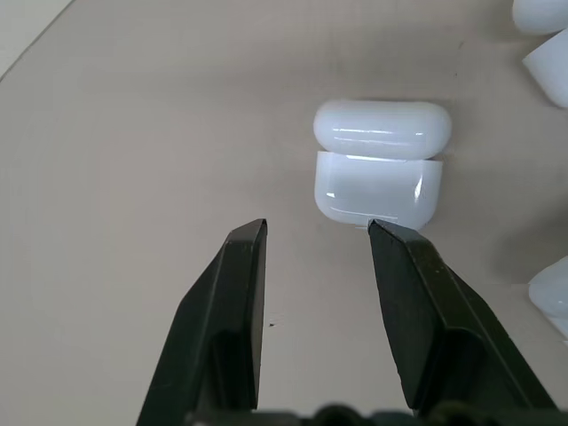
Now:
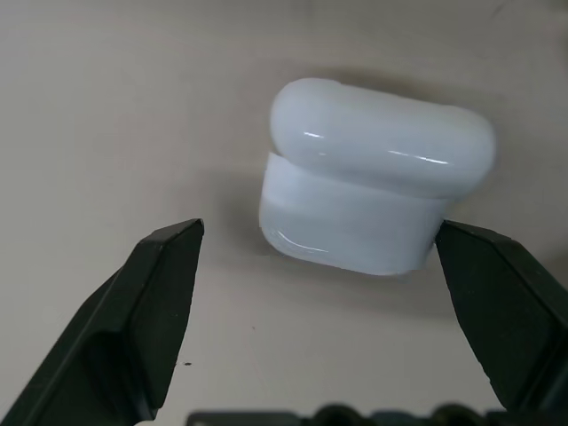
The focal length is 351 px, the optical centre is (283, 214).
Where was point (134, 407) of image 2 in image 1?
on the gripper
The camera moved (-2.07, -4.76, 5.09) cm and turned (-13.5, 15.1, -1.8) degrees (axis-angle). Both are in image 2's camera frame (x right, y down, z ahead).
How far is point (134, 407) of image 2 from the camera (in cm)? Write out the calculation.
In image 1: it moves with the camera, so can't triangulate
Estimated depth ≈ 6.6 cm
